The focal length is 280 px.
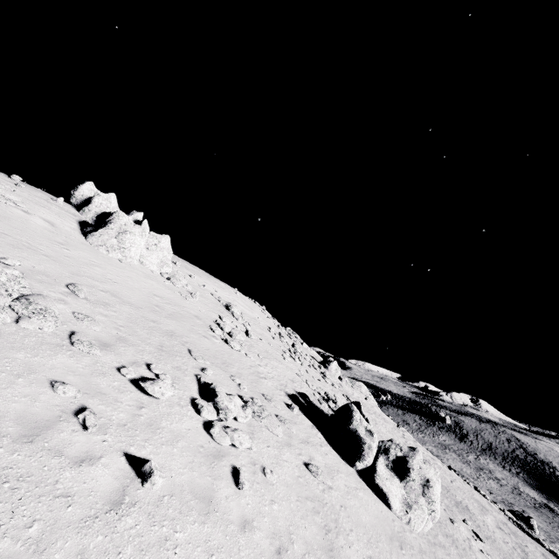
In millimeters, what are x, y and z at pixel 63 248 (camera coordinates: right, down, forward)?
(-11529, -1654, 14906)

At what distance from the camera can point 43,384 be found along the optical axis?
7020 millimetres

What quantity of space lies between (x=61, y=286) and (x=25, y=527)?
9340mm

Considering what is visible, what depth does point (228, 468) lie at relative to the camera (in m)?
8.50

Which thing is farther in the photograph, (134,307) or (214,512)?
(134,307)

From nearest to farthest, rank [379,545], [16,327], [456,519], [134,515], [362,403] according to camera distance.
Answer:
[134,515] < [16,327] < [379,545] < [456,519] < [362,403]

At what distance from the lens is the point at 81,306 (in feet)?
36.6

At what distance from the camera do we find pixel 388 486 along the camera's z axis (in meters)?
13.3

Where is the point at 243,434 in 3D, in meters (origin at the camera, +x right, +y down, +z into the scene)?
(-1.30, 5.55, 10.00)

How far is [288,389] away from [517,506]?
220ft

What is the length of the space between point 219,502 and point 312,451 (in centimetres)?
681

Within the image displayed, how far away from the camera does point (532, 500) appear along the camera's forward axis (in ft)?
201

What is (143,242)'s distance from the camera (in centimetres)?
1992

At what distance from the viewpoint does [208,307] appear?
74.6ft

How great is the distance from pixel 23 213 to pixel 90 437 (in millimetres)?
15350

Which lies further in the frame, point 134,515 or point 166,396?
point 166,396

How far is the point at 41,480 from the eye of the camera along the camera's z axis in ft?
17.1

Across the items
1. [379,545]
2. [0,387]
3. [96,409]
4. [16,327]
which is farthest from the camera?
[379,545]

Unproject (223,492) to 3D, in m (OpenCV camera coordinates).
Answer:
(-1.53, 5.78, 7.59)

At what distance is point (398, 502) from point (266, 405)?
7.42 metres

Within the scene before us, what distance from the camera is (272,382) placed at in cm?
1761

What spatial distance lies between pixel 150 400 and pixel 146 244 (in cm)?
1608

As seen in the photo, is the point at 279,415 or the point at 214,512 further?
the point at 279,415
